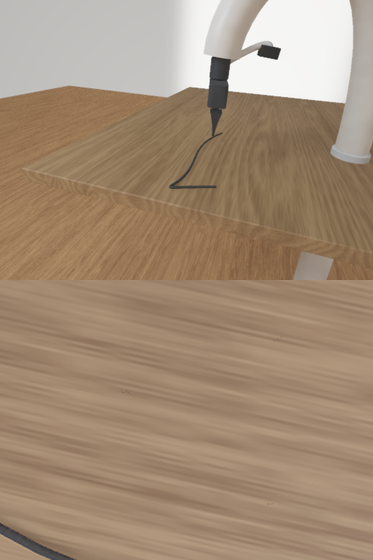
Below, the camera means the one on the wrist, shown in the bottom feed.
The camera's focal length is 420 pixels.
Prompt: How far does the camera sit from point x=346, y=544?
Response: 23.5 centimetres

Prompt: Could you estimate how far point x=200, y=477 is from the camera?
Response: 24.3 centimetres

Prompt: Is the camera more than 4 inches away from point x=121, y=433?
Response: yes

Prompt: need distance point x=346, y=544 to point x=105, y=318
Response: 18.8 centimetres

